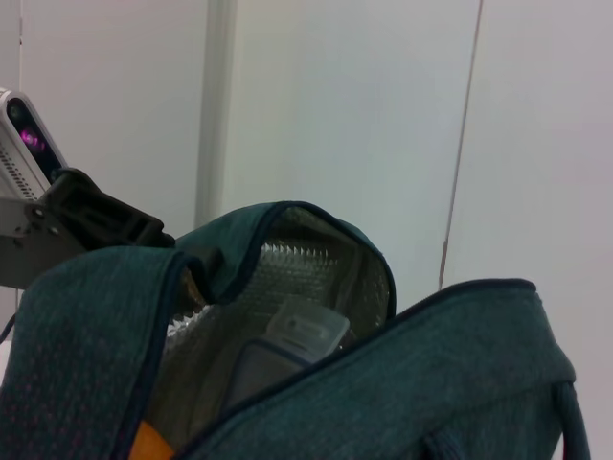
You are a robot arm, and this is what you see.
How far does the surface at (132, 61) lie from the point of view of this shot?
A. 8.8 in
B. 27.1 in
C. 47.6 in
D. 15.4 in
C

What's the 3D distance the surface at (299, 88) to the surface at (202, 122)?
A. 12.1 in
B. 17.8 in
B

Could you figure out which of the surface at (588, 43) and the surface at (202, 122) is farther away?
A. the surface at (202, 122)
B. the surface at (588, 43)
A

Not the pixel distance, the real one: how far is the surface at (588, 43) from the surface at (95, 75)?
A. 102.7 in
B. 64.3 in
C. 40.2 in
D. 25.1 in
C

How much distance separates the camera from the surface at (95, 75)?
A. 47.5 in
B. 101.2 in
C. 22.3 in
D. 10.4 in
A

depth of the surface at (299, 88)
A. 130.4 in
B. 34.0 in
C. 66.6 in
B

